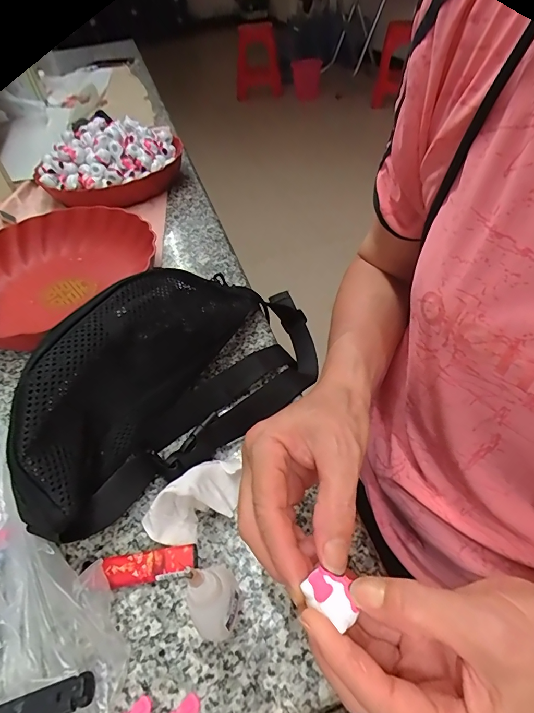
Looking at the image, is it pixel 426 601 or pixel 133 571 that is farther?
pixel 133 571

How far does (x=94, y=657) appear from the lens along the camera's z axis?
235 mm

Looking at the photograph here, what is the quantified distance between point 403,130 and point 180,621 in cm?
34.3

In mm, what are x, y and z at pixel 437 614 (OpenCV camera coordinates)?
(69, 105, 157)

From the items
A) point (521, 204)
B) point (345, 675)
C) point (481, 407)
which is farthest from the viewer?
point (481, 407)

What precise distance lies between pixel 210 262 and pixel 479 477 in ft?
1.268

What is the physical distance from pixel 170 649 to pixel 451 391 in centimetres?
23.5

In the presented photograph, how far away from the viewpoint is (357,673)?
0.156 meters

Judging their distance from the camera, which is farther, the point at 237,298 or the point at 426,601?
the point at 237,298

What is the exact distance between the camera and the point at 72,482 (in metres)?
0.246

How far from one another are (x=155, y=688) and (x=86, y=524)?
10.2cm

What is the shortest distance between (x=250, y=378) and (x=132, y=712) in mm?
236

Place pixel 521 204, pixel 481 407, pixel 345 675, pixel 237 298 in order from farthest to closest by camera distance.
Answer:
1. pixel 237 298
2. pixel 481 407
3. pixel 521 204
4. pixel 345 675

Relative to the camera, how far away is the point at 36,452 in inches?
9.30

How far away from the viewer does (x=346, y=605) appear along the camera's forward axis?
17.4 cm

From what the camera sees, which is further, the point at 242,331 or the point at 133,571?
the point at 242,331

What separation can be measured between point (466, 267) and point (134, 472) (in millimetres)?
258

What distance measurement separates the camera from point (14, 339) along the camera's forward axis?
0.371 metres

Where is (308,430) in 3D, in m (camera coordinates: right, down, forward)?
(0.024, 0.042, 0.218)

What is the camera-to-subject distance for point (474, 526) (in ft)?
0.977

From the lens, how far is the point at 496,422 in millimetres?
232

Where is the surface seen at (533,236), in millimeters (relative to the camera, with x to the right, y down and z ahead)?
(121, -54, 175)

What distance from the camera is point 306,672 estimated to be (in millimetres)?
222
